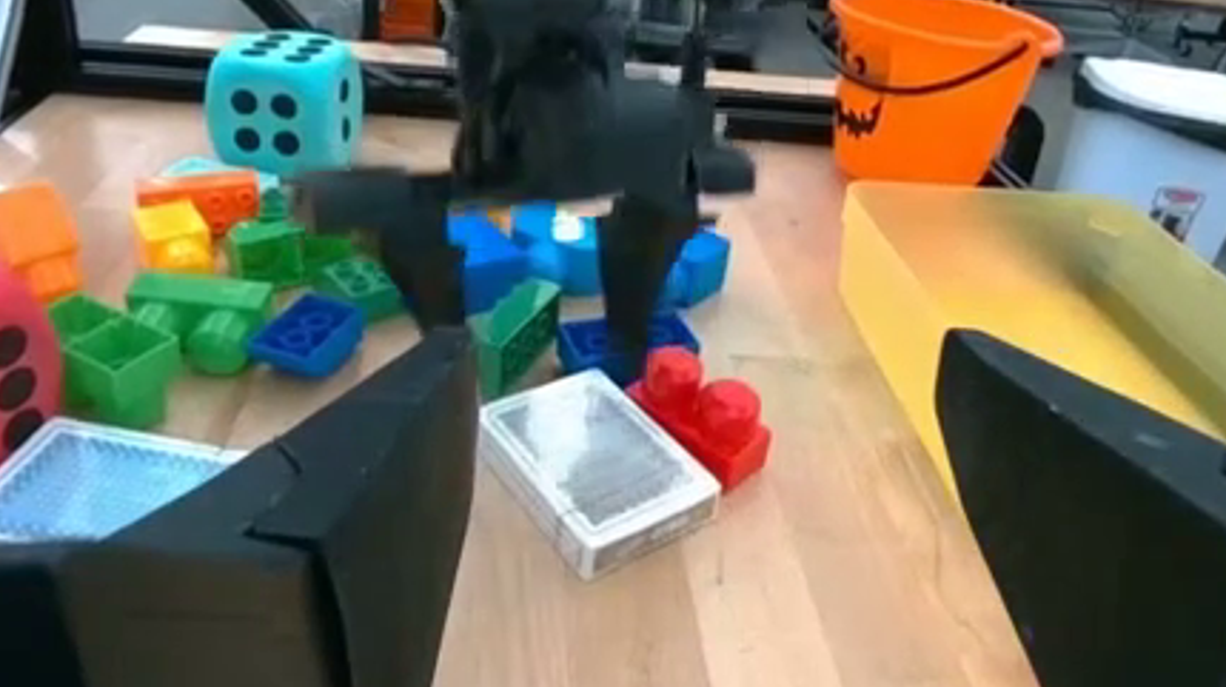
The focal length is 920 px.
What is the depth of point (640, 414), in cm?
40.0
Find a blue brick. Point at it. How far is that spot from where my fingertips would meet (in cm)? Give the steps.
Where the fingertips would meet: pixel (718, 366), depth ≈ 10.9 cm
Blue brick: pixel (312, 337), depth ≈ 42.1 cm
Ahead = object depth - fingertip depth = 42.1 - 10.9 = 31.2 cm
Right of the fingertips ≈ -15.6 cm
Down from the fingertips ≈ 4.0 cm
Distance = √(ahead² + right² + down²) = √(31.2² + (-15.6)² + 4.0²) = 35.1 cm
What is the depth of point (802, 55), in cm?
275.2
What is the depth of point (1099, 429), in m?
0.077
